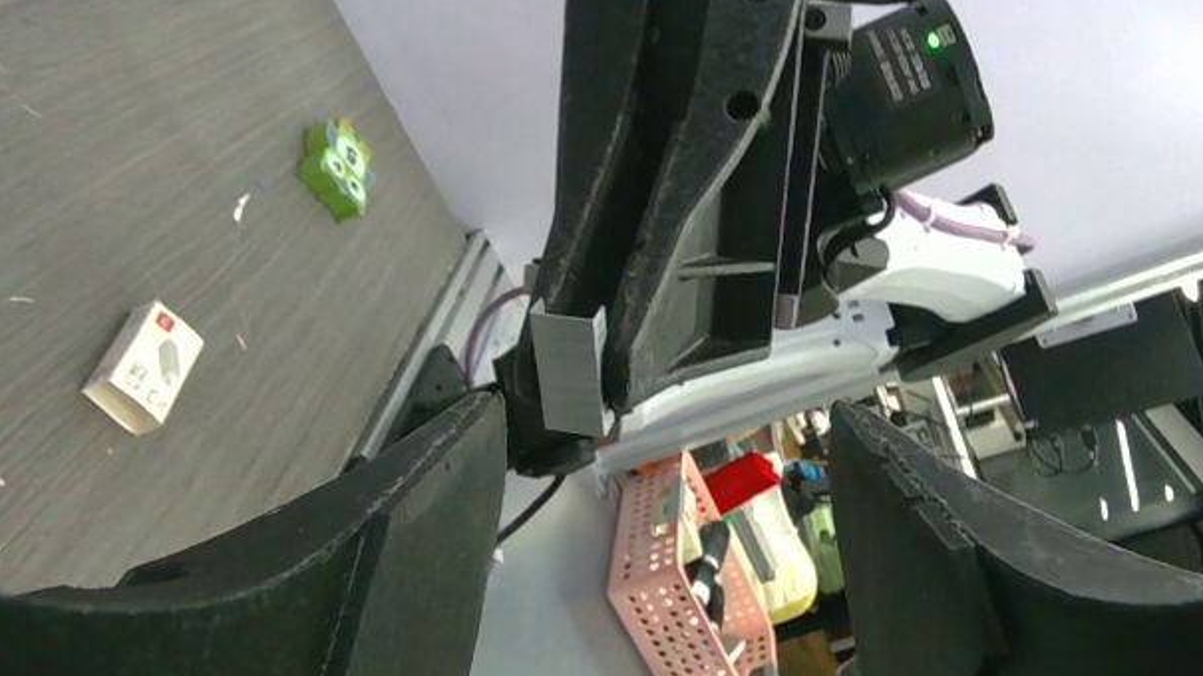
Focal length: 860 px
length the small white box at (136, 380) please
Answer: At its longest, the small white box at (136, 380) measures roughly 54 mm.
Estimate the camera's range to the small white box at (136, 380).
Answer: Looking through the camera, the small white box at (136, 380) is about 364 mm away.
